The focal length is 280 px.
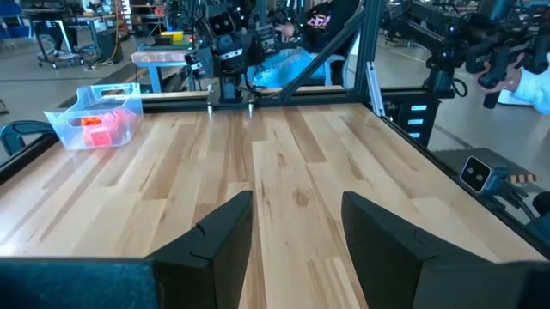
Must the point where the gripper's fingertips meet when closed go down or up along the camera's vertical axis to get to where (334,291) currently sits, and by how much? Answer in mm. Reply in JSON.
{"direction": "down", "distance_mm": 119}

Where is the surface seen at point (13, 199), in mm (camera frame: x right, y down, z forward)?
(-393, 64, 411)

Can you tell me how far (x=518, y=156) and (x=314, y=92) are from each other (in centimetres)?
238.9

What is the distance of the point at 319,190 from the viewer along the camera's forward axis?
0.425 metres

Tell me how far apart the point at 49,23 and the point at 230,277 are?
227.99 inches

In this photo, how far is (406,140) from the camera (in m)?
0.573

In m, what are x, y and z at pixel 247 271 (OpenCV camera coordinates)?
(-0.033, 0.125, 0.303)

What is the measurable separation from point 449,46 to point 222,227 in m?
0.836

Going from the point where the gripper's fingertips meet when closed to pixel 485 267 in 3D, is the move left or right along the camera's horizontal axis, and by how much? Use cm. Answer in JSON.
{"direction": "right", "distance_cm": 2.3}

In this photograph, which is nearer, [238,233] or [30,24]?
[238,233]

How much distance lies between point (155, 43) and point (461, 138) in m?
2.684

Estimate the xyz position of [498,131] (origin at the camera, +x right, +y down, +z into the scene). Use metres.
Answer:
(2.158, -0.245, 2.677)

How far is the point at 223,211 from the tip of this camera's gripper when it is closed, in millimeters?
36

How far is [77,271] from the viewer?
0.115ft

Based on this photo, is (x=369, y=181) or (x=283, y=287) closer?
(x=283, y=287)

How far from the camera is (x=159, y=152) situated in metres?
0.537

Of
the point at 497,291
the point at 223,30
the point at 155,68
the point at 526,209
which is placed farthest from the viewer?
the point at 155,68

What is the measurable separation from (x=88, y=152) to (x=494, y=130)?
331.1 centimetres

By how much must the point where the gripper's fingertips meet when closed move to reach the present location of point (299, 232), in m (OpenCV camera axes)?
(0.018, 0.076, 0.243)

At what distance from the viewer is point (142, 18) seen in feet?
13.969

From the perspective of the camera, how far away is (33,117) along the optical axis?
2.802 metres

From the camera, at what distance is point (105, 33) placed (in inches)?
169.46

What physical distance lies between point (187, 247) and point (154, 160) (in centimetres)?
49.3

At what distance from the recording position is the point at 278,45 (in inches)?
22.02

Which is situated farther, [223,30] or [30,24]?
[30,24]

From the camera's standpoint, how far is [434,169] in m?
0.475

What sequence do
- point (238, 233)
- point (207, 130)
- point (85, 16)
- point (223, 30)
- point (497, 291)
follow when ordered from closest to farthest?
point (497, 291), point (238, 233), point (223, 30), point (207, 130), point (85, 16)
